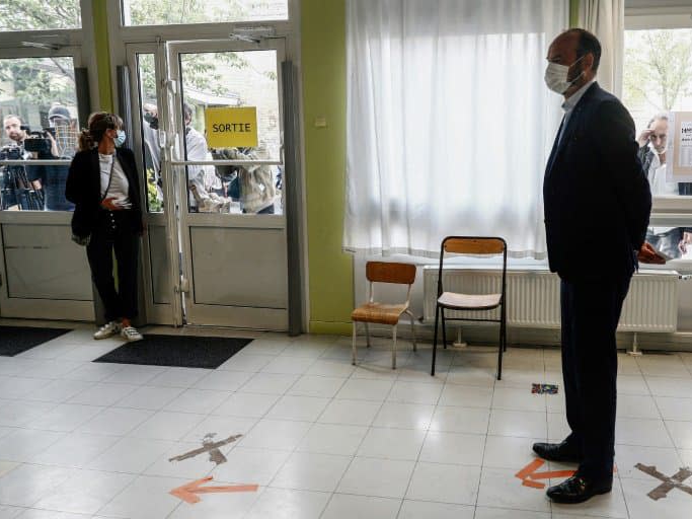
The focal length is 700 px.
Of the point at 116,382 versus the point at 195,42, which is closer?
the point at 116,382

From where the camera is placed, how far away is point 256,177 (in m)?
5.24

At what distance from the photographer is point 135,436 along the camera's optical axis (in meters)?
3.54

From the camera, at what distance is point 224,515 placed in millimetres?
2758

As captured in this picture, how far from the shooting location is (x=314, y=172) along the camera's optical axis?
5.06 metres

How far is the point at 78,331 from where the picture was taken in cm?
549

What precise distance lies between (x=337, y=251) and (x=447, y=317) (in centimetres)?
94

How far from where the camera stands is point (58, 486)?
303 cm

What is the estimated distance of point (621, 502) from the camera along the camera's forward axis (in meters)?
2.76

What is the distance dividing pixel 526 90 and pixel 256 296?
8.07ft

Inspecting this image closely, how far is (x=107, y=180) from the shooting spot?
5103 mm

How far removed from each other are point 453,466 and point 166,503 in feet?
4.02

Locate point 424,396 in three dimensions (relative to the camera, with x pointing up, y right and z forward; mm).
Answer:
(-775, 441, 3968)

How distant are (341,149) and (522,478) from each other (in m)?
2.74

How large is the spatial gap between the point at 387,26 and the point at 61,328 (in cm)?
340

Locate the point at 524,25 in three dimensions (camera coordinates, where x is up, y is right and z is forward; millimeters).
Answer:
(1461, 1115, 4384)

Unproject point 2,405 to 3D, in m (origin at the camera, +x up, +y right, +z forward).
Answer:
(-0.82, -1.93, 4.00)

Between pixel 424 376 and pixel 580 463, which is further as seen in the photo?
pixel 424 376

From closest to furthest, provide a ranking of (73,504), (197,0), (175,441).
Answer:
(73,504) < (175,441) < (197,0)

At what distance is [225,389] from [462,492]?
1763 mm

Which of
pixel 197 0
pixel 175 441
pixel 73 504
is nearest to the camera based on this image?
pixel 73 504

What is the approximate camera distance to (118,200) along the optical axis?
202 inches
